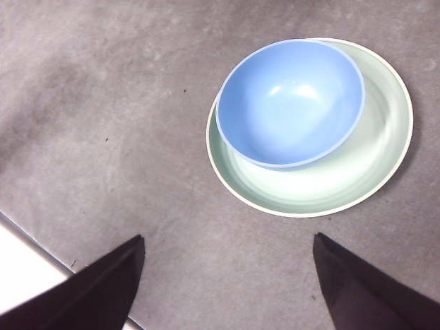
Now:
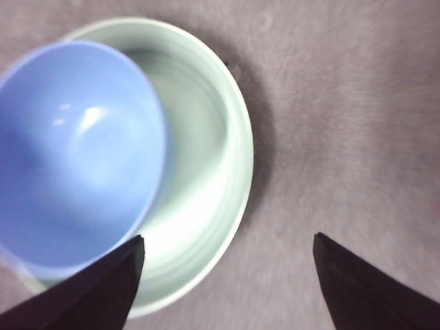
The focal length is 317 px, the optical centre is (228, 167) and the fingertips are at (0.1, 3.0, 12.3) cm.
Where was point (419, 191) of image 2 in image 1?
out of view
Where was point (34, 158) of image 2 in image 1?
[243, 105]
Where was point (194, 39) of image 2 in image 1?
[379, 58]
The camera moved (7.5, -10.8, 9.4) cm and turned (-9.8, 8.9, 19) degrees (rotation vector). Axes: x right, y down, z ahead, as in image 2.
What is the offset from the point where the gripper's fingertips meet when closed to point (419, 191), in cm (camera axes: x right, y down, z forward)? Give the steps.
Match in image 1: out of view, so can't triangulate
Depth ≈ 19.4 cm
Right of the camera ≈ 11.5 cm
Down from the camera ≈ 1.5 cm
From the fingertips = (right, down, depth) - fingertips = (11.5, 1.5, 19.4) - (0.1, 3.0, 12.3) = (11.4, -1.5, 7.1) cm
If I closed now, would that point be between the fingertips? no
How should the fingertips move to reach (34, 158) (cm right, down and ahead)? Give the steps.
Match in image 1: (243, 105)
Lens distortion: small
Corrected for the turn = (243, 105) rotated by (9.8, -8.9, -19) degrees = (162, 53)
Disparity in x = 162 - 34 = 128 px
Pixels from centre = 162 - 228 = -66 px
Depth = (focal length × move right - pixels from centre × move ahead) / disparity = (317 × 7.5 - (-66) × 9.4) / 128 = (2377.5 - (-620.4)) / 128 = 2997.9 / 128 = 23.4 cm
Right of the camera = (x - centre x) × depth / focal length = (34 - 228) × 23.4 / 317 = -14.3 cm
Down from the camera = (y - centre y) × depth / focal length = (158 - 167) × 23.4 / 317 = -0.7 cm
From the fingertips = (right, down, depth) - fingertips = (-14.3, -0.7, 23.4) - (0.1, 3.0, 12.3) = (-14.4, -3.7, 11.1) cm
If I closed now, would that point be between the fingertips? no
